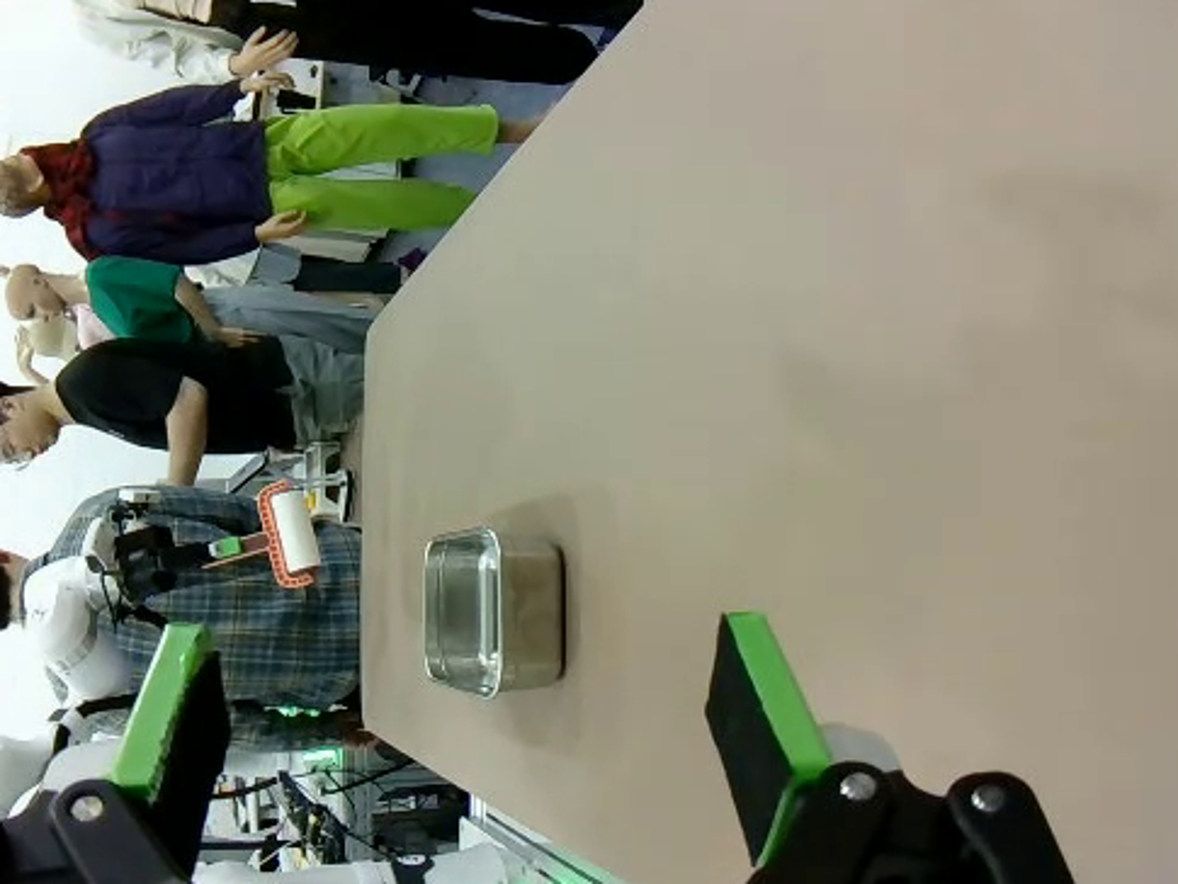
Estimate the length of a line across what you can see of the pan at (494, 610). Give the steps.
Real size ≈ 12.0 cm
Edges: (494, 530), (494, 698)
Size in pixels = 698 - 530 = 168 px
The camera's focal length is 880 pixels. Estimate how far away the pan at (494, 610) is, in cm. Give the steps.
Distance from the camera = focal length × real size / size in pixels = 880 × 12.0 / 168 = 62.9 cm
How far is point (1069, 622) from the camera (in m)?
0.258
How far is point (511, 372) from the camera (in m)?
0.770
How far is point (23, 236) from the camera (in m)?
4.704
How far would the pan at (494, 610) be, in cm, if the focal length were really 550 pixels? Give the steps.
Distance from the camera = focal length × real size / size in pixels = 550 × 12.0 / 168 = 39.3 cm
